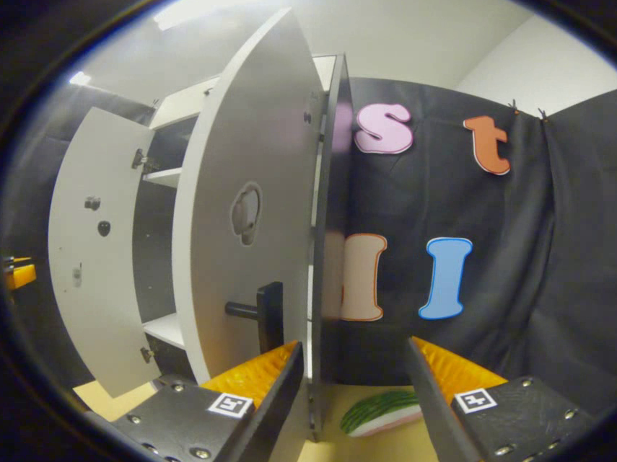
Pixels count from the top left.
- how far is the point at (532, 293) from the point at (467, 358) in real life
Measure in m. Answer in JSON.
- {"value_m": 0.388}
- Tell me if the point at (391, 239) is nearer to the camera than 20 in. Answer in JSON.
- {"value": false}
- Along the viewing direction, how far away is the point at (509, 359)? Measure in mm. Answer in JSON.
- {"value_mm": 538}
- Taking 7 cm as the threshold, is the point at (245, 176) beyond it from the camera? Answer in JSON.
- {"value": true}
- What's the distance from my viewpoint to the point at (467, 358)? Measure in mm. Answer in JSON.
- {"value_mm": 595}
